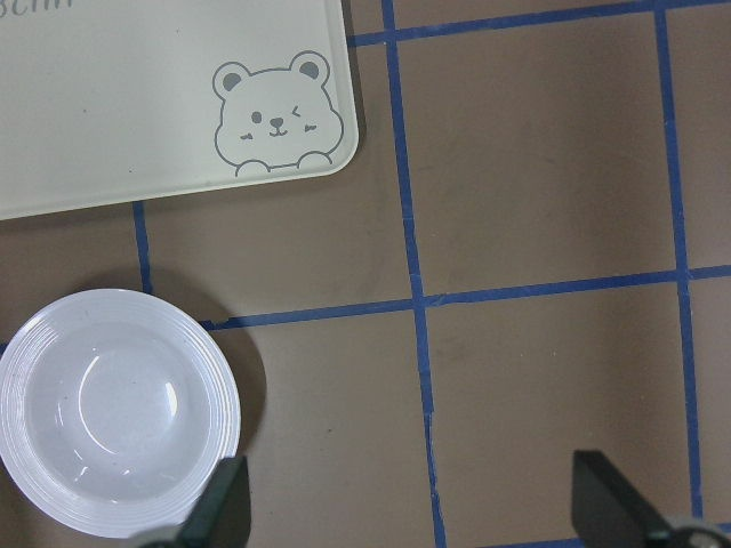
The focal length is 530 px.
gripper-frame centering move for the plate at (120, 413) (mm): 243 to the left; 109 down
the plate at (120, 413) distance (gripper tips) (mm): 419
